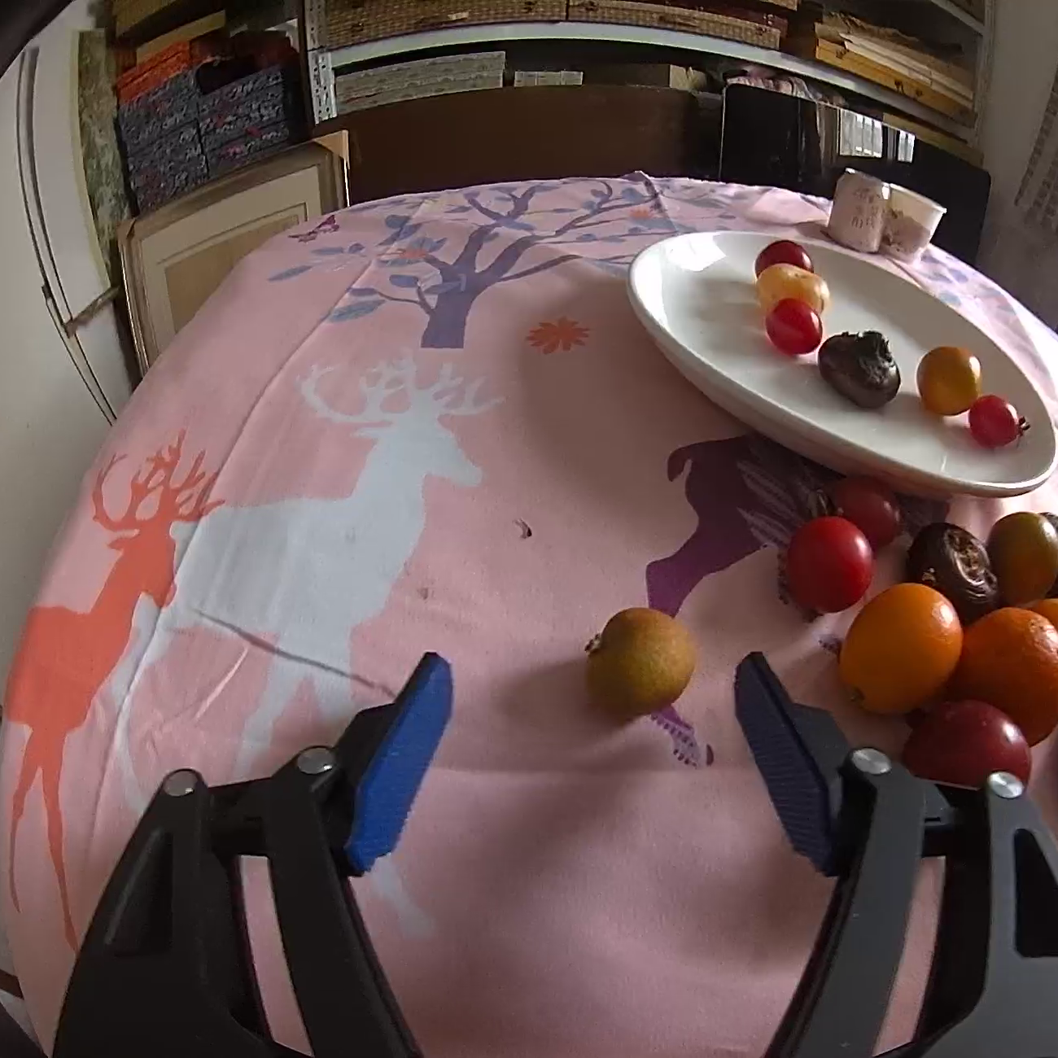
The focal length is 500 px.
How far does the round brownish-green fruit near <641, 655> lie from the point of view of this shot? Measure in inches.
About 4.7 in from the camera.
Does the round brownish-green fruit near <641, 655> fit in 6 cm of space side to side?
yes
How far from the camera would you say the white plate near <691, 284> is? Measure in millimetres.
About 268 mm.
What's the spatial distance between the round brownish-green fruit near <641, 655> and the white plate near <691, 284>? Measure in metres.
About 0.238 m.
